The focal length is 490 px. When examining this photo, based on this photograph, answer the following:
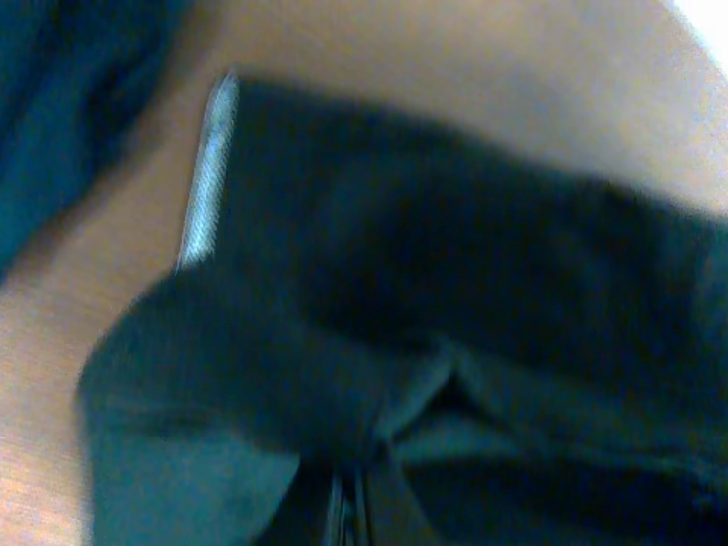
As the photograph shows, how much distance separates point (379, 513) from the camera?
6.1cm

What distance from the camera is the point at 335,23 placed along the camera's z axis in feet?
0.903

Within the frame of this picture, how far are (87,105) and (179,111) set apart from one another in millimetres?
49

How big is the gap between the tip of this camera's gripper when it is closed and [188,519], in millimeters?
176

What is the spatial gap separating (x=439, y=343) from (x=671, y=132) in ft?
0.926

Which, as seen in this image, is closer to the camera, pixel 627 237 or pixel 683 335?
pixel 627 237

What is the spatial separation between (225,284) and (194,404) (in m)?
0.060

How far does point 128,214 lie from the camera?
228mm

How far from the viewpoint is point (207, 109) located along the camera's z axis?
0.244 meters

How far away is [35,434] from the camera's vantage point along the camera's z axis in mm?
211

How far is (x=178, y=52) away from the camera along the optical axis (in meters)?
0.238

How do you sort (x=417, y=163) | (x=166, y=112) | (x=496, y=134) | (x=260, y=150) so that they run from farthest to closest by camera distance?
(x=496, y=134) > (x=417, y=163) > (x=260, y=150) > (x=166, y=112)

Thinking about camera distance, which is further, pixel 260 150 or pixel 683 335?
pixel 683 335

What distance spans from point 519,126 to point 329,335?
19.4cm

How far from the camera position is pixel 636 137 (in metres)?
0.386

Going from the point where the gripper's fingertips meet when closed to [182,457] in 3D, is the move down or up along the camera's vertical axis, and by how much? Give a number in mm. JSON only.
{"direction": "down", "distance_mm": 52}

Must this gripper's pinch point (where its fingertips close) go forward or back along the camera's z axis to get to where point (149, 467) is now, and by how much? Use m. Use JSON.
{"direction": "forward", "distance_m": 0.129}

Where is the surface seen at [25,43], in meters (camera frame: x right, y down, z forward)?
(-0.125, -0.085, 0.177)

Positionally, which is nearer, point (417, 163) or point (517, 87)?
point (417, 163)

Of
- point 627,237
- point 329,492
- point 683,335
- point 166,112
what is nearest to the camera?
point 329,492

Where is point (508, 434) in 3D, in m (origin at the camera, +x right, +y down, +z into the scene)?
(0.085, 0.095, 0.292)

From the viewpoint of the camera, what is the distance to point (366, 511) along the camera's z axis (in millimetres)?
62

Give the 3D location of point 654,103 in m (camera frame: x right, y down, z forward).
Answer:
(0.232, -0.135, 0.395)

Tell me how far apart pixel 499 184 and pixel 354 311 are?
0.427 feet

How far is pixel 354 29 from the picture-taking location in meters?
0.280

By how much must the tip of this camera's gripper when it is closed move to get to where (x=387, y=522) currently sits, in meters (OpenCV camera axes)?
(0.006, -0.004, -0.036)

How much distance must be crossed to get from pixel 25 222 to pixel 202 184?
3.12 inches
